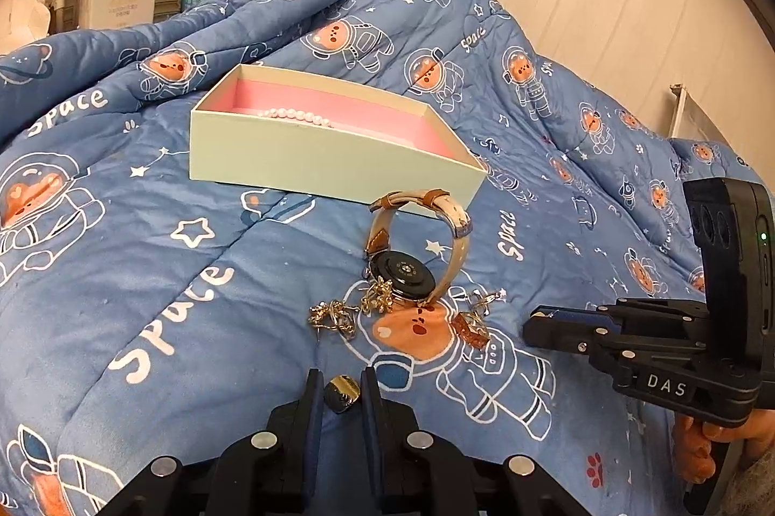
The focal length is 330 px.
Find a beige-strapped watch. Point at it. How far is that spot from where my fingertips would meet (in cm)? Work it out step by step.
Where the fingertips would meet: pixel (343, 378), depth: about 13.1 cm
Beige-strapped watch: pixel (414, 286), depth: about 17.6 cm
Ahead = object depth - fingertip depth = 17.6 - 13.1 = 4.5 cm
Right of the fingertips: about 3.9 cm
Down from the fingertips: about -3.8 cm
Total distance = sqrt(ahead^2 + right^2 + down^2) = sqrt(4.5^2 + 3.9^2 + (-3.8)^2) = 7.1 cm
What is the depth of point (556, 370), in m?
0.163
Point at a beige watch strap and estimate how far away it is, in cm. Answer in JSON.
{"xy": [438, 201], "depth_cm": 14.6}
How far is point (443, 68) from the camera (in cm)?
37.2
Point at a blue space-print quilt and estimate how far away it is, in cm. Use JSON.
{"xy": [109, 312], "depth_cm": 11.2}
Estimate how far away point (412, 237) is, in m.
0.212
